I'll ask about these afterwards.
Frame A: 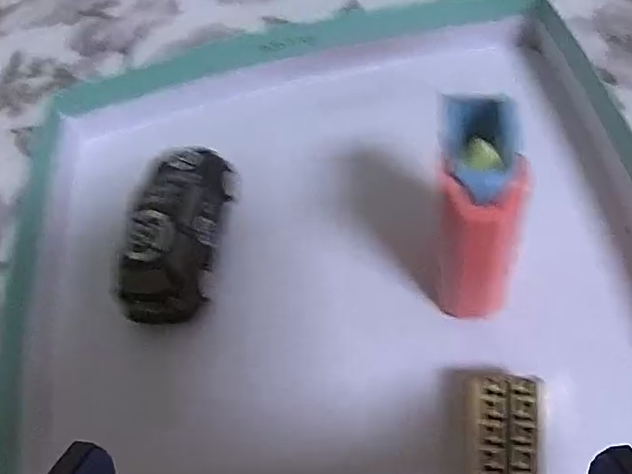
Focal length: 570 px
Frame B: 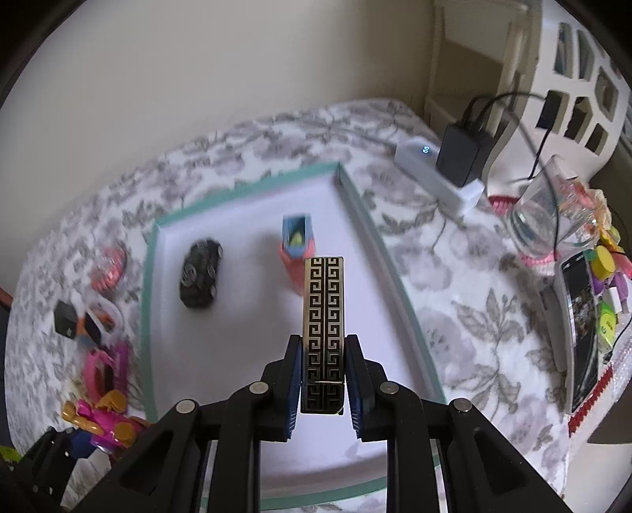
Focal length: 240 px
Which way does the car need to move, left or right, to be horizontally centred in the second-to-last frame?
right
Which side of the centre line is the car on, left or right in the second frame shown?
left
